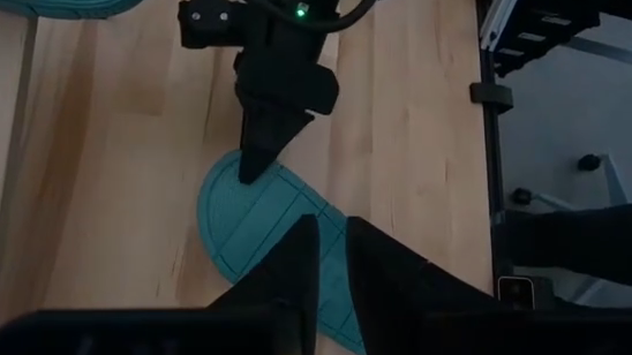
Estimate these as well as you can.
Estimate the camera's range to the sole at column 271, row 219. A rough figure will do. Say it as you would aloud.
Thirty-one centimetres.
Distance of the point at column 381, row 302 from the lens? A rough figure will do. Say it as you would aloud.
Eight centimetres.
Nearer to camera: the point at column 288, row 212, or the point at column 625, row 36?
The point at column 288, row 212.
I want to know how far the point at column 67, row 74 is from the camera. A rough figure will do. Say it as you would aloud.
Thirty-six centimetres.
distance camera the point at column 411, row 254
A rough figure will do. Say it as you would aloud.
Eight centimetres.
